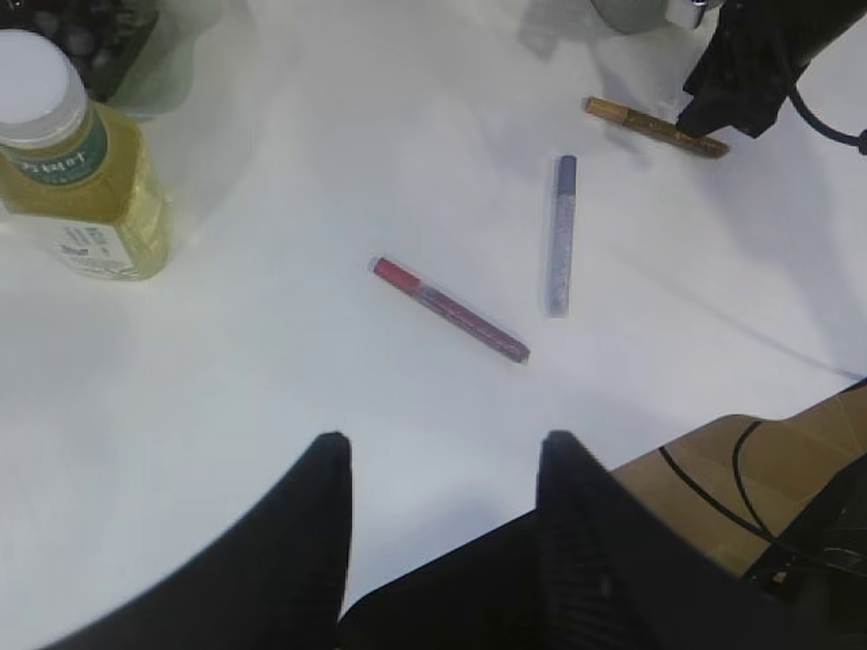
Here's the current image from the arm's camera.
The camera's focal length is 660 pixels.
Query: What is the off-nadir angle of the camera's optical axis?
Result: 17 deg
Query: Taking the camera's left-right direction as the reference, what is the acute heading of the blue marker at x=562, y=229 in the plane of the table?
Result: 85 deg
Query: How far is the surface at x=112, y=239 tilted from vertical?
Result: 1 deg
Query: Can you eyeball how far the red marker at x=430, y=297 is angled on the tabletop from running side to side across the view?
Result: 30 deg
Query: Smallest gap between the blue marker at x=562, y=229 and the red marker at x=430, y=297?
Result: 37 millimetres
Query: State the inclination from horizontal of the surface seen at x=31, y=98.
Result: 6 deg
